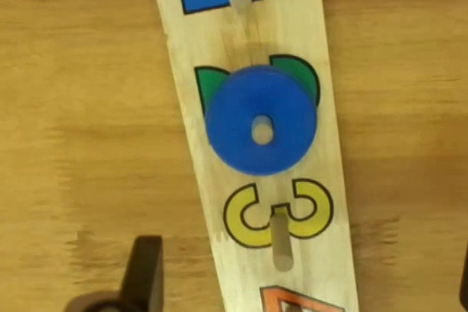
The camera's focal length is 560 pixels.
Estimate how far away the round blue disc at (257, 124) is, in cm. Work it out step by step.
Physical size ≈ 3.7 cm
Edge pixels: (222, 160), (299, 83)
Apparent size = √((299 - 222)² + (160 - 83)²) = 109 px
Depth = focal length · physical size / apparent size = 560 · 3.7 / 109 = 19.0 cm
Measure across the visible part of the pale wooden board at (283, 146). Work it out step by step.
Physical size ≈ 5.5 cm
Edge pixels: (192, 158), (338, 139)
Apparent size = √((338 - 192)² + (158 - 139)²) = 147 px
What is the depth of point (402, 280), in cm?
23.3
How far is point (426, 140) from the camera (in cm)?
21.1
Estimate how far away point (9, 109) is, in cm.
21.4
